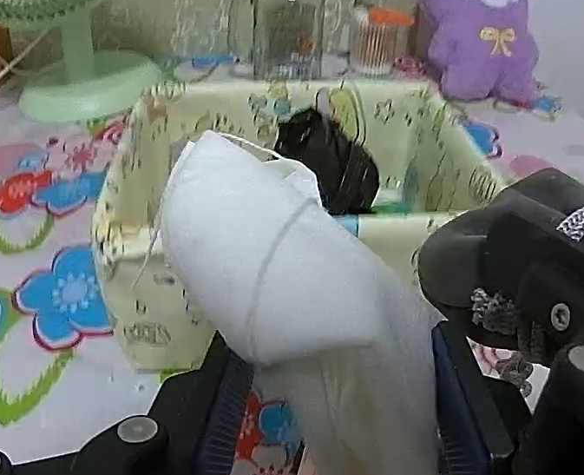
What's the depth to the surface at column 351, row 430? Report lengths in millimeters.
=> 96 millimeters
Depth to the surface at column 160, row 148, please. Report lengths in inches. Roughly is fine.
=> 13 inches
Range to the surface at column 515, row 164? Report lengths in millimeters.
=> 455 millimeters
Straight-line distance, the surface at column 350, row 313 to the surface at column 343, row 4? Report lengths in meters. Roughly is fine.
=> 0.63 meters
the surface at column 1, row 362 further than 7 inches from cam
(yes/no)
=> Yes
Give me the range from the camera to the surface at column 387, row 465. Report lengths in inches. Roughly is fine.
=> 4 inches
